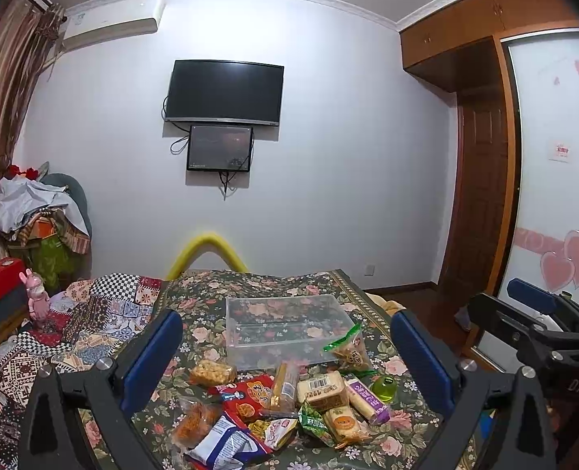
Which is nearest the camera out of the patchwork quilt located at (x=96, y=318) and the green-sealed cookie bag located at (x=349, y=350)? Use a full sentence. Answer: Weighing the patchwork quilt located at (x=96, y=318) against the green-sealed cookie bag located at (x=349, y=350) for camera distance, the nearer is the green-sealed cookie bag.
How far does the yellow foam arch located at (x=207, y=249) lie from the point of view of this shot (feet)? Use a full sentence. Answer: From the viewpoint of this photo, the yellow foam arch located at (x=207, y=249) is 5 ft away.
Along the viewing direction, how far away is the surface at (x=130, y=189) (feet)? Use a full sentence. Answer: The estimated depth of the surface at (x=130, y=189) from the camera is 5 ft.
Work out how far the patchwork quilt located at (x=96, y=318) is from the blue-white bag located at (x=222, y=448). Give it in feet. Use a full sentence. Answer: Measured in 3D, the distance from the patchwork quilt located at (x=96, y=318) to the blue-white bag located at (x=222, y=448) is 3 ft.
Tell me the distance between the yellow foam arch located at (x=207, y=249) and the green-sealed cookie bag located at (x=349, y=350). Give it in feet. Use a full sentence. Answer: The yellow foam arch located at (x=207, y=249) and the green-sealed cookie bag located at (x=349, y=350) sit about 4 ft from each other.
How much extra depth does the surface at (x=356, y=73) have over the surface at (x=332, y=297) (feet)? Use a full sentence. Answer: The surface at (x=356, y=73) is more remote from the camera than the surface at (x=332, y=297) by 3 ft.
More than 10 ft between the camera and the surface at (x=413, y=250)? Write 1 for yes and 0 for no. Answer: 0
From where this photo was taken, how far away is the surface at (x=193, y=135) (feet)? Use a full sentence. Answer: The camera is separated from the surface at (x=193, y=135) by 4 ft.
